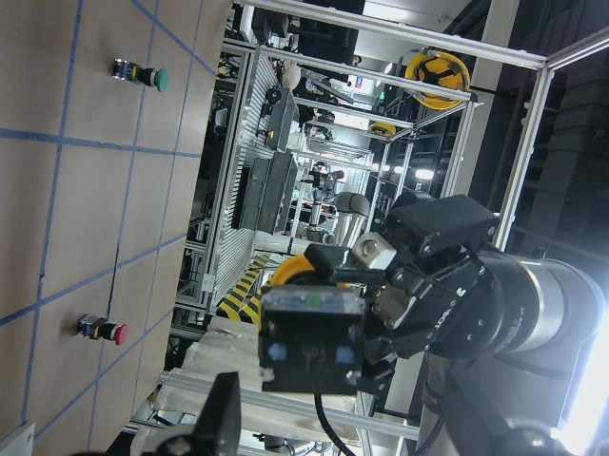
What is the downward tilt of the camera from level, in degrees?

1°

